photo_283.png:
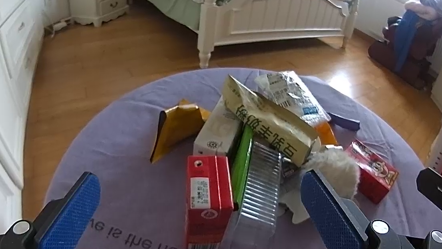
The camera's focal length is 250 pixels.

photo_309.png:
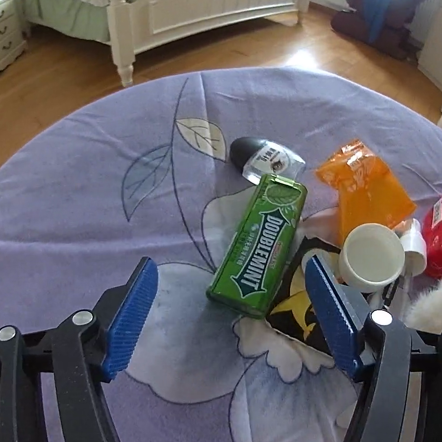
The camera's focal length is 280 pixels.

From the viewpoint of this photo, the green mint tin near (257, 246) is 6 inches away.
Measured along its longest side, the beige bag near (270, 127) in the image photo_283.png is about 5 inches.
